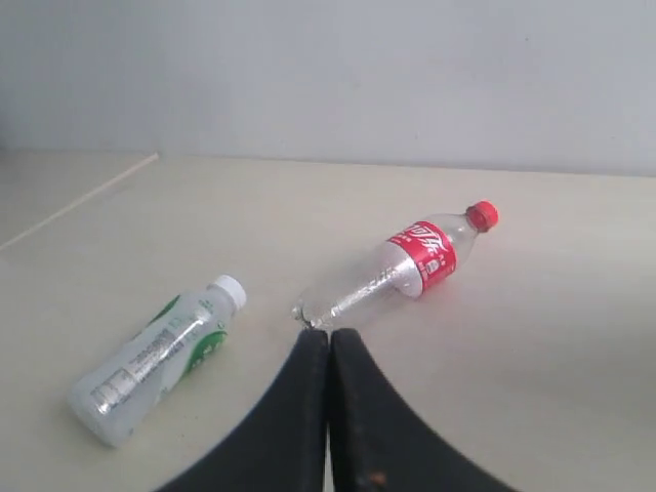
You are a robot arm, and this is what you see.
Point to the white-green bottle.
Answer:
(160, 354)
